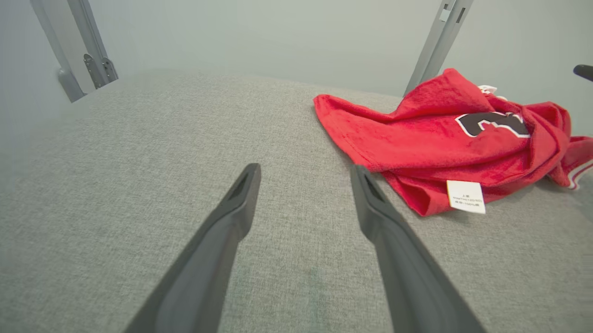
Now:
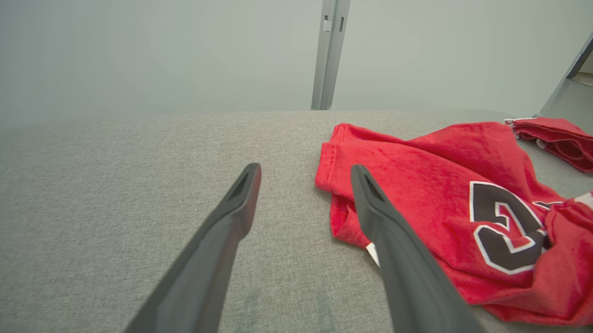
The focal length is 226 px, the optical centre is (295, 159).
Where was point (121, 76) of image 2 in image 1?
[236, 40]
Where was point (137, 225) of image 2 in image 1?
[277, 162]
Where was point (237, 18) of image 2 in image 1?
out of view
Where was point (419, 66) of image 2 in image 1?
[541, 75]
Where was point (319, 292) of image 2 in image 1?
[438, 258]
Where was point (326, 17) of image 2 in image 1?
[445, 6]
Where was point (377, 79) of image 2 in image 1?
[486, 81]
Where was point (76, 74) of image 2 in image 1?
[201, 33]
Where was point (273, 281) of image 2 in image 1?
hidden
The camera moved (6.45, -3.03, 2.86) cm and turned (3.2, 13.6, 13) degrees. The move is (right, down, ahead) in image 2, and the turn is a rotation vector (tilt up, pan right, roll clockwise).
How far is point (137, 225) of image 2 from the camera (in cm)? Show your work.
Same point in image 1: (277, 162)
Lens distortion: small
With the camera's turn undone = (277, 162) rotated by (-3.2, -13.6, -13) degrees = (224, 186)
Shift in x = 224 - 137 = 87 px
Pixels from centre = 224 - 295 = -71 px
Depth = (focal length × move right - pixels from centre × move ahead) / shift = (226 × 6.45 - (-71) × 2.86) / 87 = (1457.7 - (-203.06)) / 87 = 1660.76 / 87 = 19.1 cm
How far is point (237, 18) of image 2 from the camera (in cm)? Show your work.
Same point in image 1: out of view, so can't triangulate
Depth ≈ 55.3 cm
